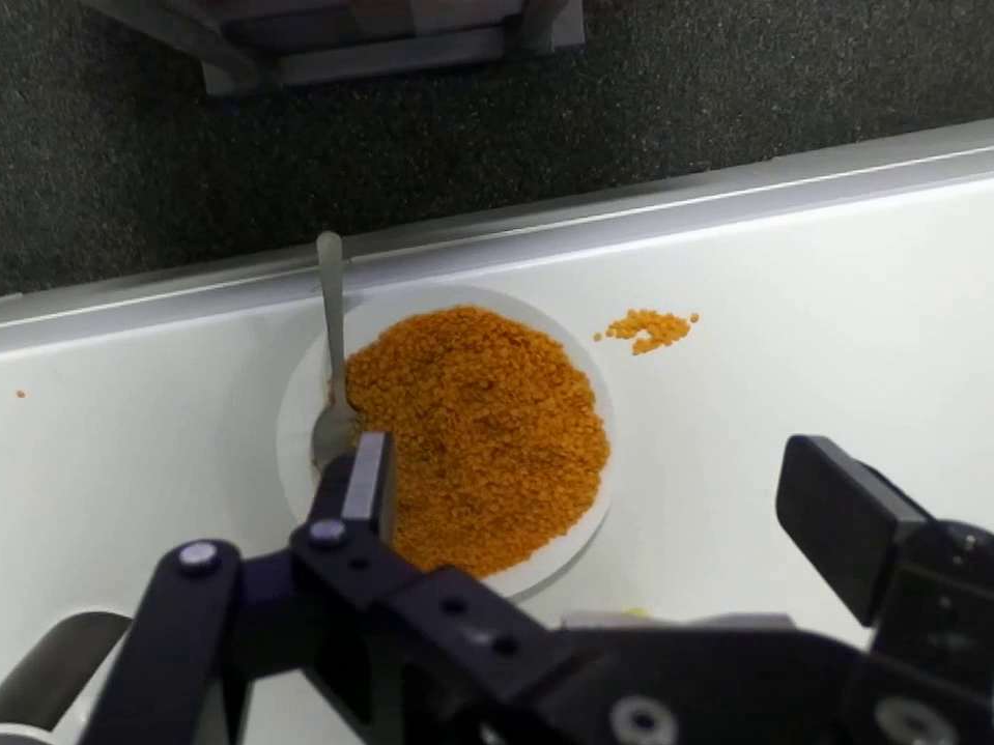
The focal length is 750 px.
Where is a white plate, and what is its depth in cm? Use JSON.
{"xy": [388, 307], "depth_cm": 39.9}
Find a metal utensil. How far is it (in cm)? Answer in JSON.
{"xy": [333, 431], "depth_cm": 40.9}
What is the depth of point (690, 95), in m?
1.21
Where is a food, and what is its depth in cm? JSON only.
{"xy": [466, 381], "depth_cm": 39.3}
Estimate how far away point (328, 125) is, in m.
1.21
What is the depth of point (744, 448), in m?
0.42
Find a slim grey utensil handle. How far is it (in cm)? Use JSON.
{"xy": [328, 241], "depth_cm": 35.1}
